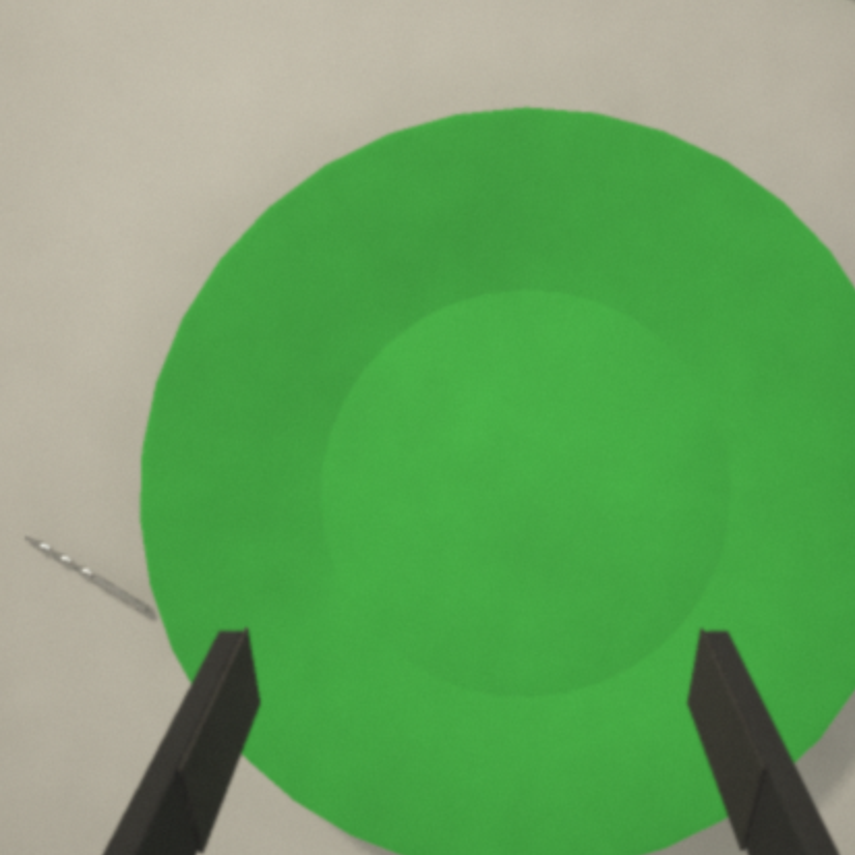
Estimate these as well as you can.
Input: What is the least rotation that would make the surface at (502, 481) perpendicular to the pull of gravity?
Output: 0°
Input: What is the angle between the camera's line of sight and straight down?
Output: 5°
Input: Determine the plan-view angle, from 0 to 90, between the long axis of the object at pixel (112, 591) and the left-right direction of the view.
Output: 33°
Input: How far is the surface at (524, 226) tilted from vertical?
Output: 68°
